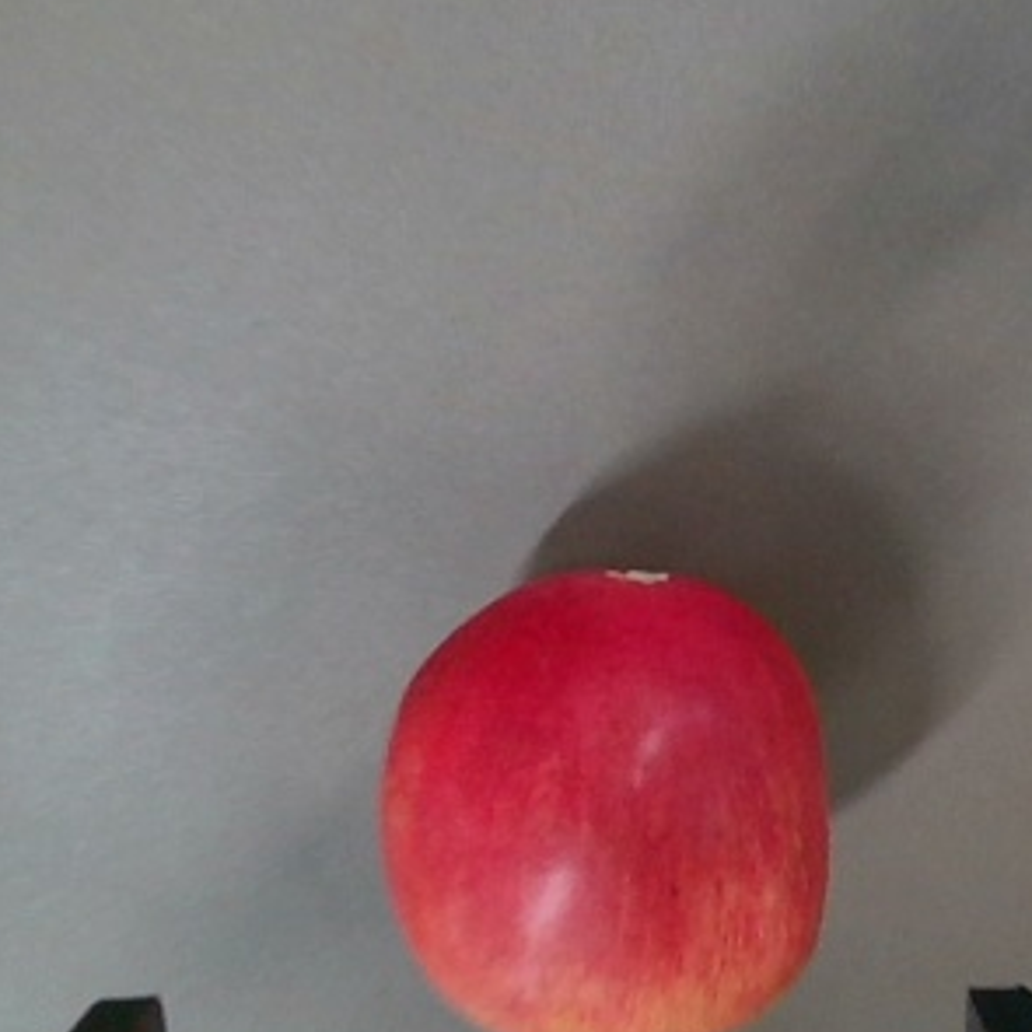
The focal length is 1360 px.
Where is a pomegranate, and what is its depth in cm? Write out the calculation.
Pixel: (606, 788)
Endpoints: (383, 836), (827, 836)
Size in the image = 827 − 383 = 444 px
Actual size ≈ 6.7 cm
Depth = focal length × actual size ÷ size in the image = 1360 × 6.7 ÷ 444 = 20.5 cm
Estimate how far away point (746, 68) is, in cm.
22.0
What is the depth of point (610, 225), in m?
0.23
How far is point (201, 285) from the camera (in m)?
0.24
